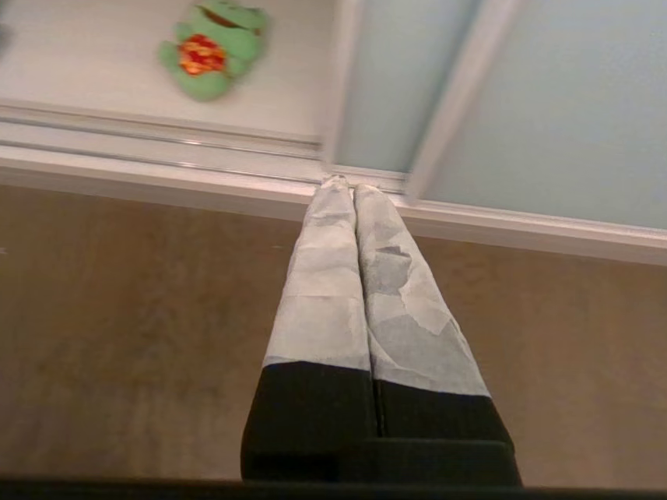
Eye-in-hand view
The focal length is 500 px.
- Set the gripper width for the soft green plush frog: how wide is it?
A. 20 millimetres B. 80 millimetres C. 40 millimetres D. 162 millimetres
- D. 162 millimetres
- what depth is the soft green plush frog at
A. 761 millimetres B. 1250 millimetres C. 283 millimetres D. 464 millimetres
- A. 761 millimetres
